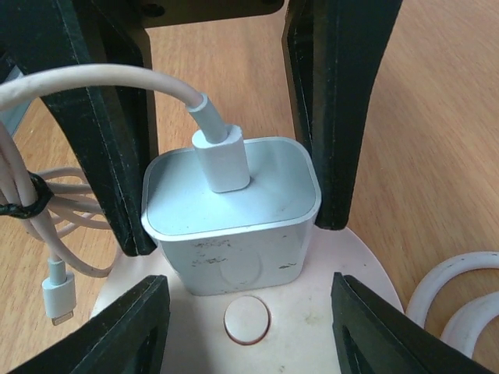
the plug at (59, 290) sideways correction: 5.7 centimetres to the left
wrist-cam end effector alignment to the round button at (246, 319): 0.1 centimetres to the left / 0.8 centimetres down
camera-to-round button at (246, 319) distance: 9.6 centimetres
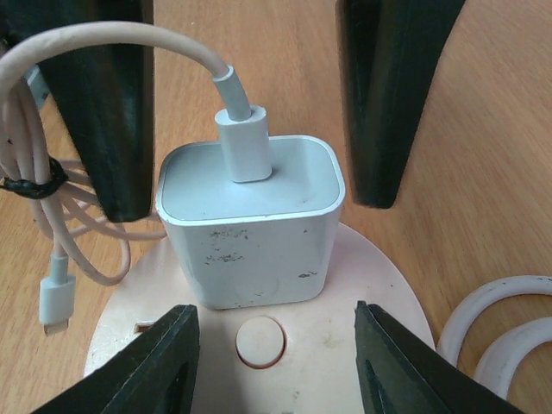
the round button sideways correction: 0.5 centimetres to the left
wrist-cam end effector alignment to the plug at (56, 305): 6.2 centimetres to the left / 0.5 centimetres up
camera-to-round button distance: 9.8 centimetres
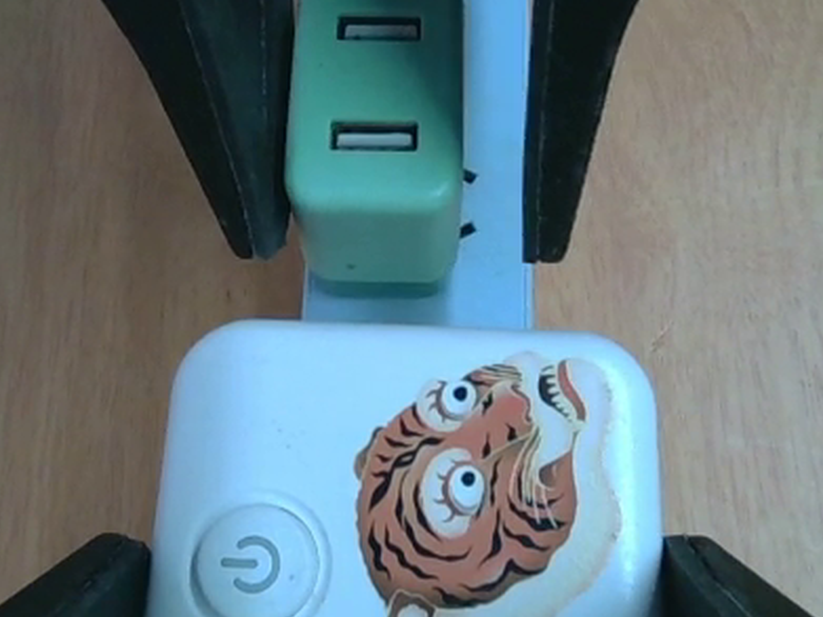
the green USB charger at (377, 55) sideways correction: 0.4 centimetres to the left
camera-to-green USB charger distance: 11.8 centimetres
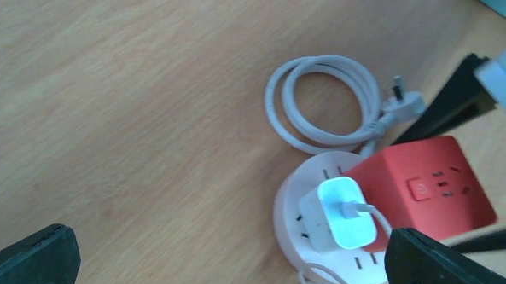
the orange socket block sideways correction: 11.3 centimetres to the right
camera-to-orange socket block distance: 19.7 centimetres
